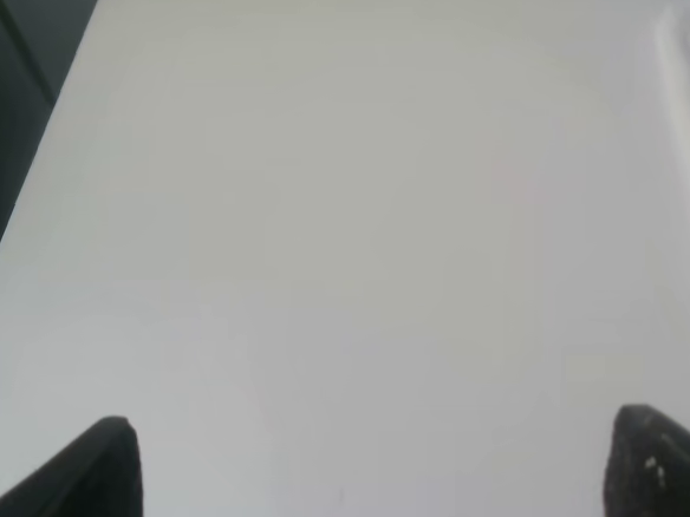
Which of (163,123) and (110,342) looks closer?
(110,342)

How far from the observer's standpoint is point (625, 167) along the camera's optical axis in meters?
0.481

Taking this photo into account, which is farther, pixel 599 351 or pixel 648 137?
pixel 648 137

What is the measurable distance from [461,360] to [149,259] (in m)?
0.204

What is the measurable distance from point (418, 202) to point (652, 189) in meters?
0.151

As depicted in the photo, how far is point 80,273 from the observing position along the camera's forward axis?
1.473 ft

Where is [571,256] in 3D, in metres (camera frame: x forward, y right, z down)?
(0.439, 0.138, -0.001)

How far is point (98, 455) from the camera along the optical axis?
10.4 cm

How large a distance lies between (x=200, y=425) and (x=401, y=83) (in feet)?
0.978

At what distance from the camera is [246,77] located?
55.7cm

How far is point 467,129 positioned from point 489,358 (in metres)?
0.185

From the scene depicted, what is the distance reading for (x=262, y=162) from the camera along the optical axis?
1.640 feet

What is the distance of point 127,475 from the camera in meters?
0.113

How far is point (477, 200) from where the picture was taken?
0.470 metres

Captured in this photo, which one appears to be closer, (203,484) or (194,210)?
(203,484)

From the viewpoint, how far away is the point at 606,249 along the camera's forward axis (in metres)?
0.441

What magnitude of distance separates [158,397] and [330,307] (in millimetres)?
109

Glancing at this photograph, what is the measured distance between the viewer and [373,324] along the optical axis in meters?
0.416

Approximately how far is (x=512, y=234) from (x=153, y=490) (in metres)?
0.257

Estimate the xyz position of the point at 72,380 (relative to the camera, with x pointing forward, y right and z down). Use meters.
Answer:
(0.404, -0.152, 0.068)

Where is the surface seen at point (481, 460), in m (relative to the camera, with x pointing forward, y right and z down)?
(0.365, 0.069, 0.103)
